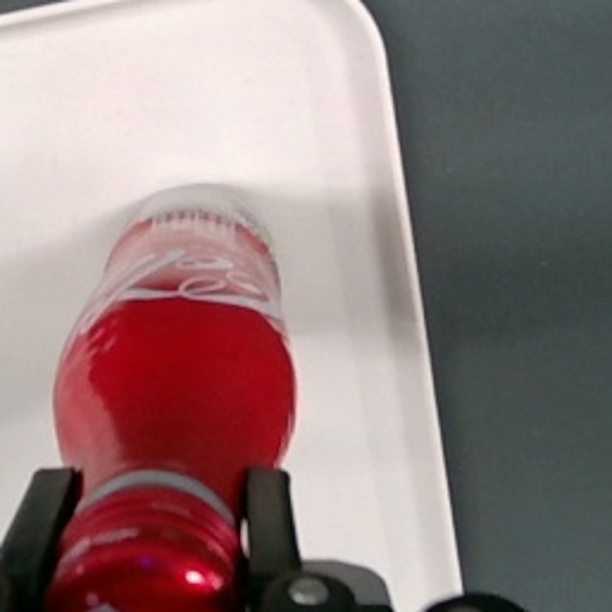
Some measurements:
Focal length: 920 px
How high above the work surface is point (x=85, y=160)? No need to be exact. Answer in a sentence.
Relative to the work surface, the height of point (x=85, y=160) is 0 cm.

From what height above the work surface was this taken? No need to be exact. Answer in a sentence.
The lens's height over the work surface is 29 cm.

